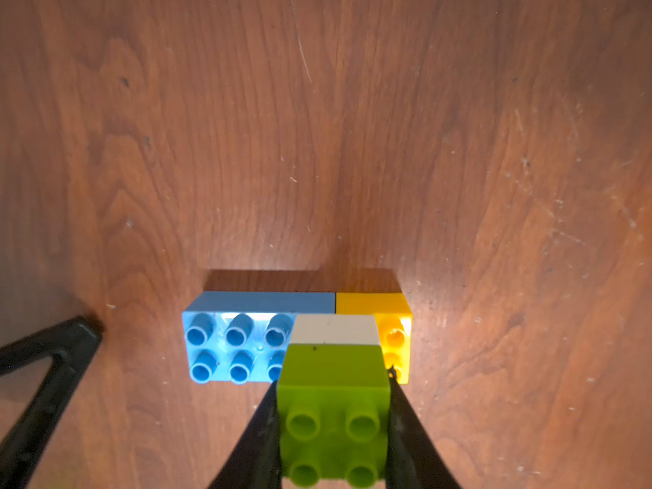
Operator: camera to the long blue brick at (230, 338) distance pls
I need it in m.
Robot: approx. 0.115 m
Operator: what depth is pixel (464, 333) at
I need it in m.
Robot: approx. 0.133 m
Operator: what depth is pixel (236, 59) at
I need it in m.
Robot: approx. 0.106 m
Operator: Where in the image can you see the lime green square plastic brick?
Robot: (334, 408)
